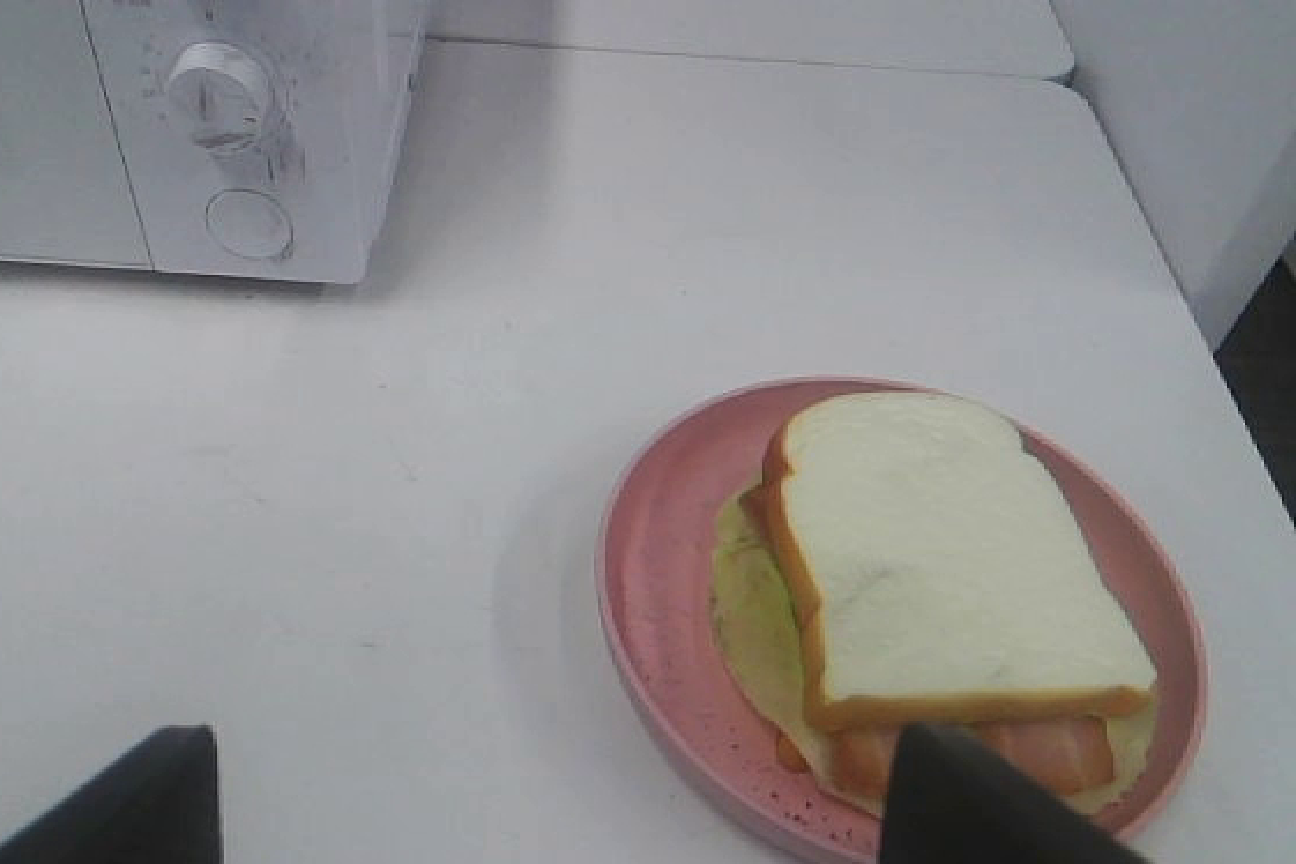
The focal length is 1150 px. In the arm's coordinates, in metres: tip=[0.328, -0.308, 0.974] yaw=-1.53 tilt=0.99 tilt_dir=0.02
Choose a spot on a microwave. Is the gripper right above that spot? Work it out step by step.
Microwave: at (174, 137)
Spot straight below the gripper: below the picture
Gap right in the picture ≈ -0.137 m
Gap up in the picture ≈ 0.346 m
Picture right, in the arm's axes = (cos(yaw), sin(yaw)) = (cos(-1.53), sin(-1.53)) = (0.041, -0.999)
Picture up, in the arm's axes = (-sin(yaw), cos(yaw)) = (0.999, 0.041)
Move = gap right × picture right + gap up × picture up = -0.137 × (0.041, -0.999) + 0.346 × (0.999, 0.041) = (0.340, 0.151) m
Target = tip + move = (0.328, -0.308) + (0.340, 0.151) = (0.668, -0.157) m
Distance to move = √(0.340² + 0.151²) = 0.372 m
Lined up (within 0.02 m)? 0.372 ≥ 0.02, so no
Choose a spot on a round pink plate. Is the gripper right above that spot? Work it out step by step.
Round pink plate: at (657, 537)
Spot straight below the gripper: below the picture
Gap right in the picture ≈ 0.055 m
Gap up in the picture ≈ 0.206 m
Picture right, in the arm's axes = (cos(yaw), sin(yaw)) = (cos(-1.53), sin(-1.53)) = (0.041, -0.999)
Picture up, in the arm's axes = (-sin(yaw), cos(yaw)) = (0.999, 0.041)
Move = gap right × picture right + gap up × picture up = 0.055 × (0.041, -0.999) + 0.206 × (0.999, 0.041) = (0.208, -0.046) m
Target = tip + move = (0.328, -0.308) + (0.208, -0.046) = (0.536, -0.354) m
Distance to move = √(0.208² + (-0.046)²) = 0.213 m
Lined up (within 0.02 m)? 0.213 ≥ 0.02, so no
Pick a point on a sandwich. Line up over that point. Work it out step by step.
Sandwich: at (904, 571)
Spot straight below the gripper: below the picture
Gap right in the picture ≈ 0.130 m
Gap up in the picture ≈ 0.165 m
Picture right, in the arm's axes = (cos(yaw), sin(yaw)) = (cos(-1.53), sin(-1.53)) = (0.041, -0.999)
Picture up, in the arm's axes = (-sin(yaw), cos(yaw)) = (0.999, 0.041)
Move = gap right × picture right + gap up × picture up = 0.130 × (0.041, -0.999) + 0.165 × (0.999, 0.041) = (0.170, -0.123) m
Target = tip + move = (0.328, -0.308) + (0.170, -0.123) = (0.498, -0.431) m
Distance to move = √(0.170² + (-0.123)²) = 0.210 m
Lined up before moving (within 0.02 m)? 0.210 ≥ 0.02, so no
